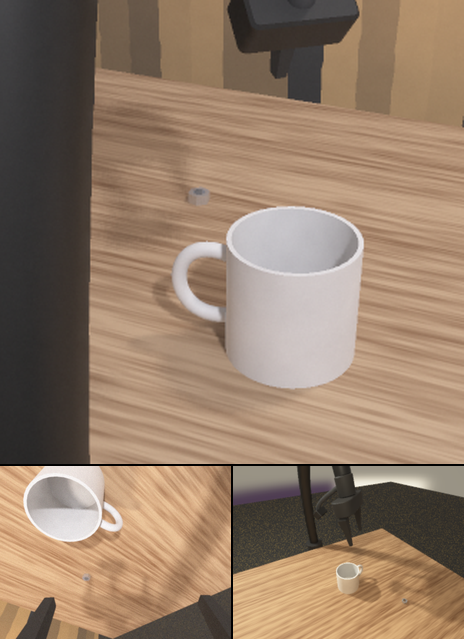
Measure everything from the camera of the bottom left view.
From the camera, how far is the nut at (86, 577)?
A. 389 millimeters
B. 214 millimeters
A.

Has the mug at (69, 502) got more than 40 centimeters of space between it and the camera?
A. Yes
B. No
B.

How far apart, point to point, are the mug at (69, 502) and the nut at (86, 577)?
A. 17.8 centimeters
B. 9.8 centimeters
A.

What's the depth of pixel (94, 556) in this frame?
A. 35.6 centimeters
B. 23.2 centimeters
A.

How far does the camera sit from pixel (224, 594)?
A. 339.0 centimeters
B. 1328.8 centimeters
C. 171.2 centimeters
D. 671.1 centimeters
C.

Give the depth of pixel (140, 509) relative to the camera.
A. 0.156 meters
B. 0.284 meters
B.

